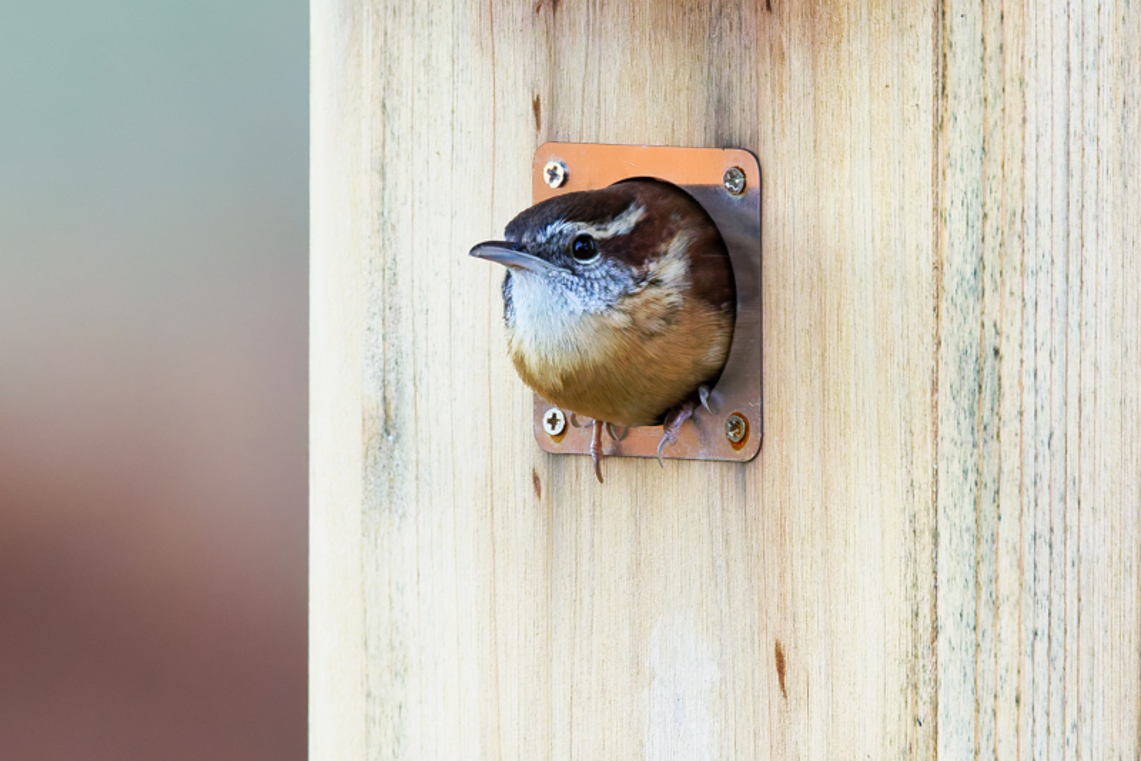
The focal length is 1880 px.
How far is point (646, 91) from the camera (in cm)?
34.4
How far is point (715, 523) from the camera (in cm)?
34.2
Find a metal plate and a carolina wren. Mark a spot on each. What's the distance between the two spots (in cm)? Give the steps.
Metal plate: pixel (746, 277), depth ~ 33.9 cm
Carolina wren: pixel (616, 305), depth ~ 32.5 cm
Gap across the image ~ 2.4 cm
Depth gap = 33.9 - 32.5 = 1.4 cm
Total distance = sqrt(gap across the image**2 + depth gap**2) = sqrt(2.4**2 + 1.4**2) = 2.8 cm
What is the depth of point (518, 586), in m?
0.356
